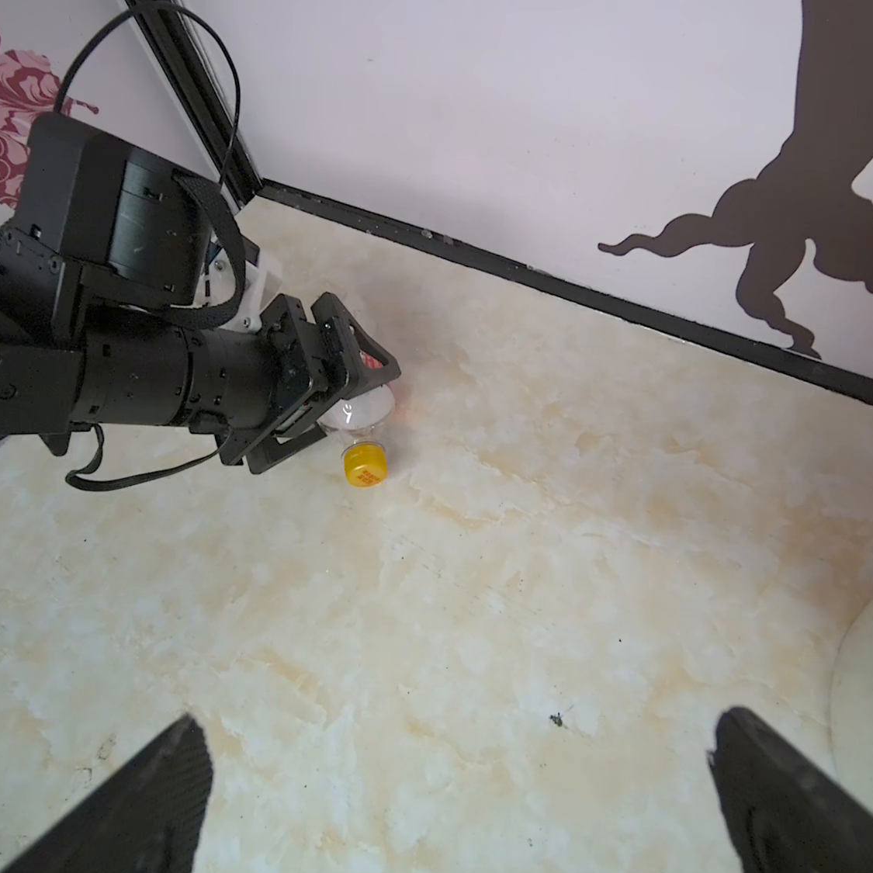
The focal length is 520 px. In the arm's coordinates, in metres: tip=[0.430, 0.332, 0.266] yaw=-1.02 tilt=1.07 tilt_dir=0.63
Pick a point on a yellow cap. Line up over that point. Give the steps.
Yellow cap: at (364, 468)
Going straight down, the gripper lands at: (525, 802)
Error right in the picture ≈ -0.103 m
Error up in the picture ≈ 0.193 m
Picture right, in the arm's axes = (cos(yaw), sin(yaw)) = (cos(-1.02), sin(-1.02)) = (0.523, -0.852)
Picture up, in the arm's axes = (-sin(yaw), cos(yaw)) = (0.852, 0.523)
Move = error right × picture right + error up × picture up = -0.103 × (0.523, -0.852) + 0.193 × (0.852, 0.523) = (0.111, 0.189) m
Target = tip + move = (0.430, 0.332) + (0.111, 0.189) = (0.541, 0.521) m
Distance to move = √(0.111² + 0.189²) = 0.219 m
Lined up to begin with (within 0.02 m)? 0.219 ≥ 0.02, so no
